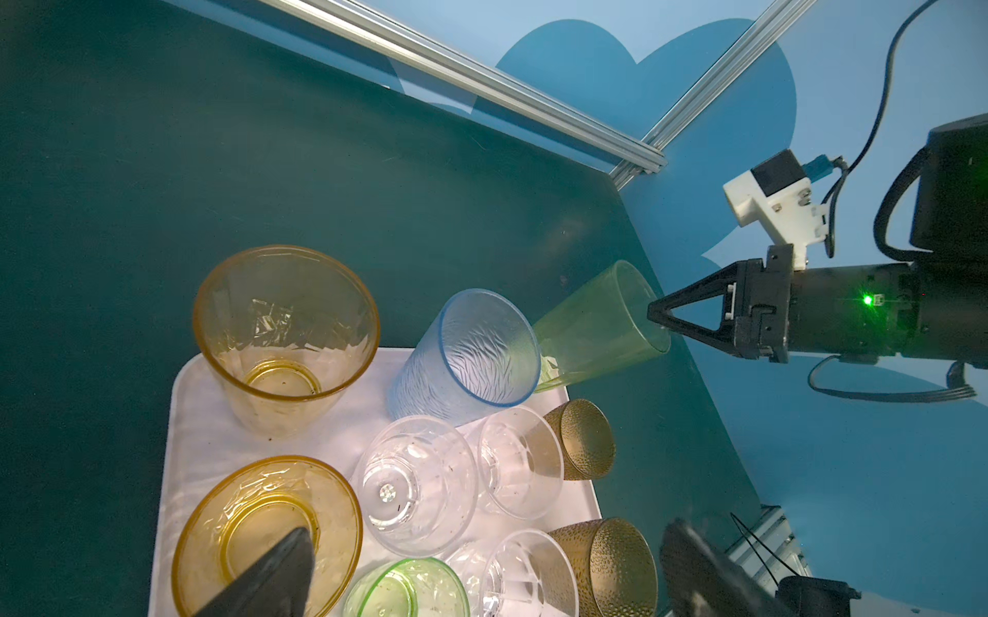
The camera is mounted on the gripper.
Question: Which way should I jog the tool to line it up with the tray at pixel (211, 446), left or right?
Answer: left

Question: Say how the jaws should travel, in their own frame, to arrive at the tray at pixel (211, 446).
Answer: 0.189 m left, 0.081 m down, 0.124 m forward

